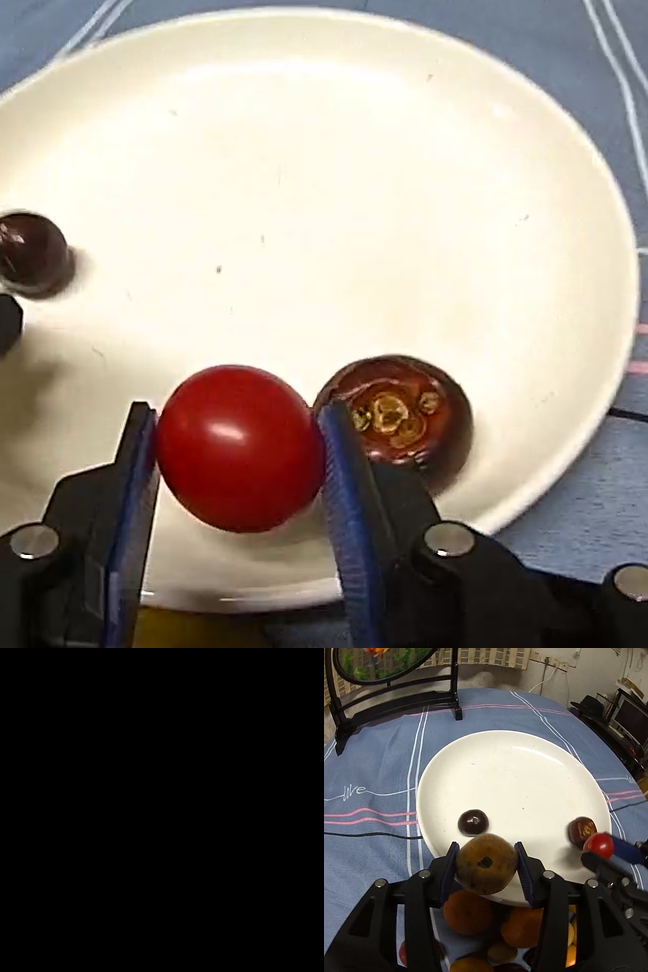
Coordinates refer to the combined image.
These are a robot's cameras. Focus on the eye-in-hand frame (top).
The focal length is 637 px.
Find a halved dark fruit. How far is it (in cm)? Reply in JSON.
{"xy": [398, 411], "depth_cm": 14.8}
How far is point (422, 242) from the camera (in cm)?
21.5
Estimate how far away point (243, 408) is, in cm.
10.7
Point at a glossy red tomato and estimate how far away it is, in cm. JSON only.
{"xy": [240, 446], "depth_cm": 10.4}
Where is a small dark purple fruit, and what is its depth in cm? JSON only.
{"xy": [26, 247], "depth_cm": 20.3}
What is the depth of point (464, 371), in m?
0.18
